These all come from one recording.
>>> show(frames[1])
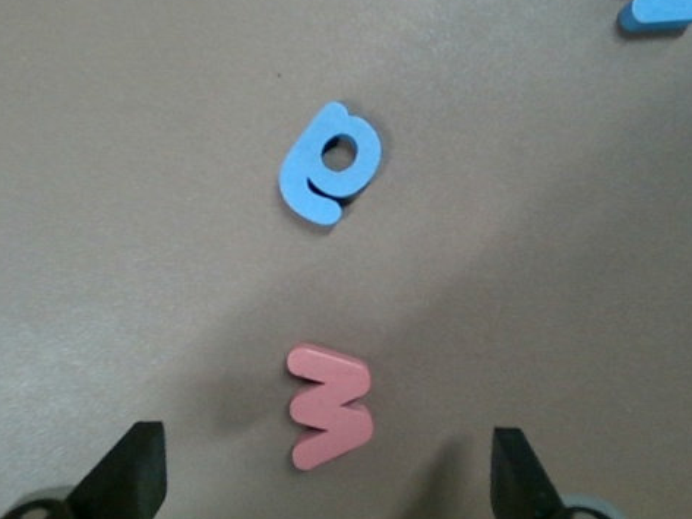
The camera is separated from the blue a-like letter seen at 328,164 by one hundred seventy-one millimetres.
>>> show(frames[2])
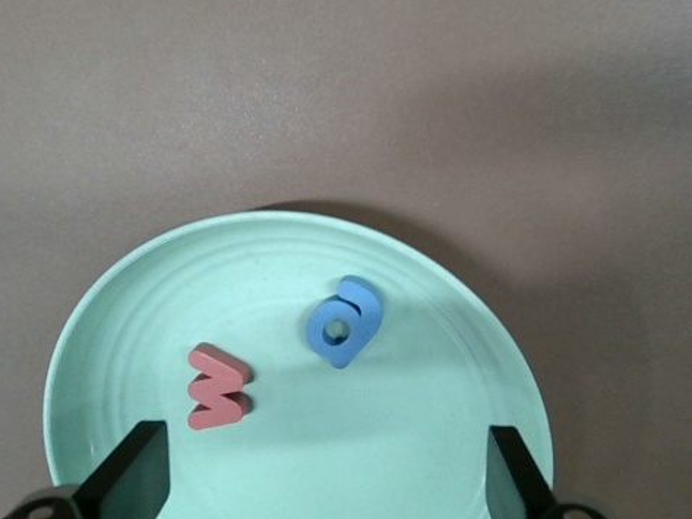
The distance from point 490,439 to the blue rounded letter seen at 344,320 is eighty-seven millimetres.
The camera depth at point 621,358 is two hundred nineteen millimetres.
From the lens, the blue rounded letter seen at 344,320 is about two hundred nineteen millimetres away.
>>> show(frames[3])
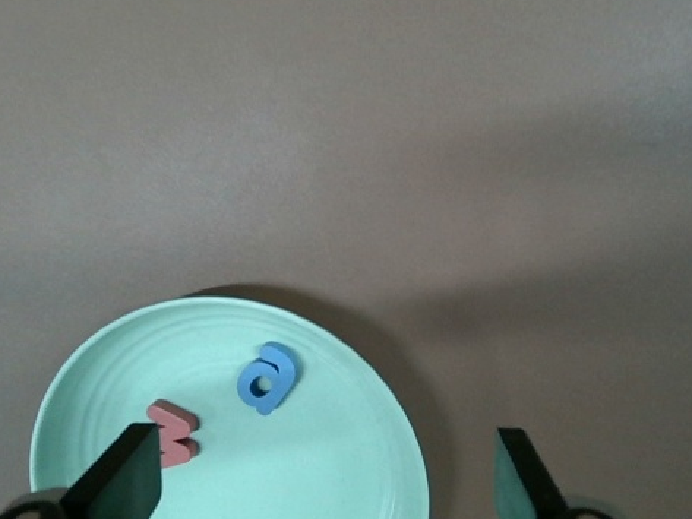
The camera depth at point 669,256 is two hundred sixty millimetres.
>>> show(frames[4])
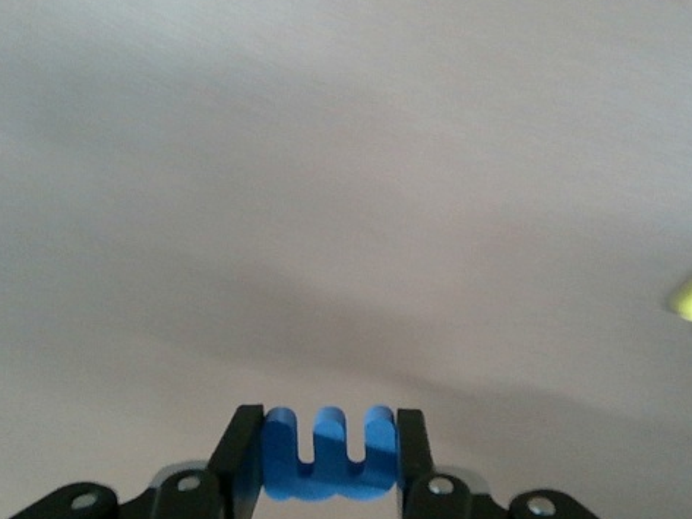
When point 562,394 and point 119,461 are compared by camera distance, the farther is point 119,461.
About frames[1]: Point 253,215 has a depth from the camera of one hundred seventy-one millimetres.
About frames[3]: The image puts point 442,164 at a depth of two hundred sixty-seven millimetres.
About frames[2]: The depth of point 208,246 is two hundred seventeen millimetres.
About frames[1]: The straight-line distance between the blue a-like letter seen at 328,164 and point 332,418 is seventy-five millimetres.
